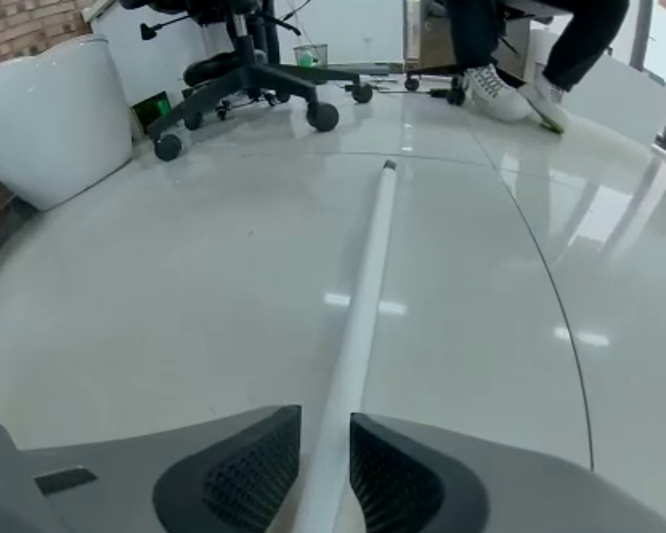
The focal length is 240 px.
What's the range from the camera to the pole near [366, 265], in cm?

Depth: 17.2 cm.

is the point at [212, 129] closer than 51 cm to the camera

no

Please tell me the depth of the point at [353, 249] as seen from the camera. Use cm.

I'd say 20.5 cm.

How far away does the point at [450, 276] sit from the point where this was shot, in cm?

Somewhere near 17.4 cm.

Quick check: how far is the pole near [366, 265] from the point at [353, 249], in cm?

Straight line: 3.7 cm.

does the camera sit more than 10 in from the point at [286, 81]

yes

